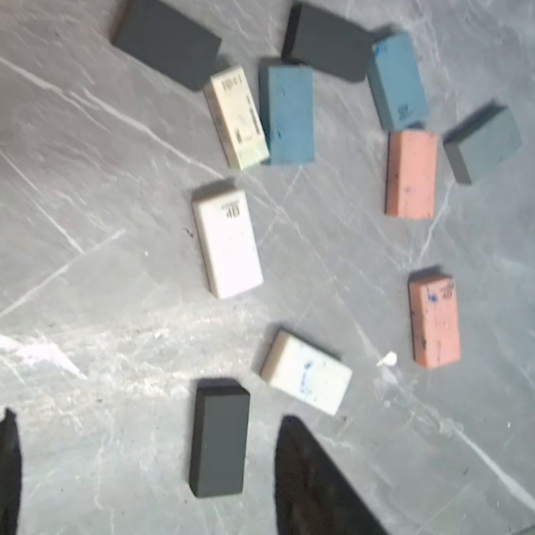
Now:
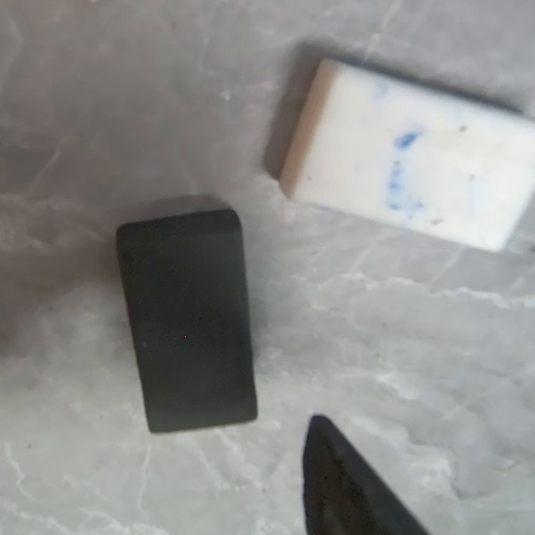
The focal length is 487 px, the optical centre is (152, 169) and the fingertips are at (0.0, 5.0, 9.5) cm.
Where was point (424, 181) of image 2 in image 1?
[312, 382]
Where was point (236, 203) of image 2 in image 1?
[243, 384]
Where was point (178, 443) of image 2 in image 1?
[195, 515]
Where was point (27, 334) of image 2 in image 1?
[143, 440]
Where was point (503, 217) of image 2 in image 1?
[335, 402]
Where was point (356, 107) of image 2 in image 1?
[293, 350]
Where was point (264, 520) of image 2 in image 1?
out of view
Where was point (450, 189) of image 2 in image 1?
[320, 387]
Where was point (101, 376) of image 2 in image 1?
[170, 469]
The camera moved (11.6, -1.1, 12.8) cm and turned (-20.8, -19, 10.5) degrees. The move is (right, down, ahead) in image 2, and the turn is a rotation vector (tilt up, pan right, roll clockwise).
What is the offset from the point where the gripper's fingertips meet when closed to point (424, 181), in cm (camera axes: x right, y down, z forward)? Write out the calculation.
In image 1: (312, 382)
Lens distortion: small
Without the rotation = (312, 382) rotated by (20.8, 19, -10.5) degrees = (524, 162)
Parallax in x = 524 - 424 = 100 px
Pixels from centre = 524 - 152 = 372 px
Depth = (focal length · move right - pixels from centre · move ahead) / parallax = (487 · 11.6 - 372 · 12.8) / 100 = (5649.2 - 4761.6) / 100 = 887.6 / 100 = 8.9 cm
Right of the camera = (x - centre x) · depth / focal length = (424 - 152) · 8.9 / 487 = 5.0 cm
Down from the camera = (y - centre y) · depth / focal length = (181 - 169) · 8.9 / 487 = 0.2 cm
Offset = (right, down, depth) - fingertips = (5.0, 0.2, 8.9) - (0.0, 5.0, 9.5) = (5.0, -4.8, -0.6) cm
Between the fingers? no
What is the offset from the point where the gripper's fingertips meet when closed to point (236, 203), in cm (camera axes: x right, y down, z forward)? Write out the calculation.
In image 1: (243, 384)
Lens distortion: small
Without the rotation = (243, 384) rotated by (20.8, 19, -10.5) degrees = (438, 173)
Parallax in x = 438 - 236 = 202 px
Pixels from centre = 438 - 152 = 286 px
Depth = (focal length · move right - pixels from centre · move ahead) / parallax = (487 · 11.6 - 286 · 12.8) / 202 = (5649.2 - 3660.8) / 202 = 1988.4 / 202 = 9.8 cm
Right of the camera = (x - centre x) · depth / focal length = (236 - 152) · 9.8 / 487 = 1.7 cm
Down from the camera = (y - centre y) · depth / focal length = (203 - 169) · 9.8 / 487 = 0.7 cm
Offset = (right, down, depth) - fingertips = (1.7, 0.7, 9.8) - (0.0, 5.0, 9.5) = (1.7, -4.3, 0.3) cm
Between the fingers? no
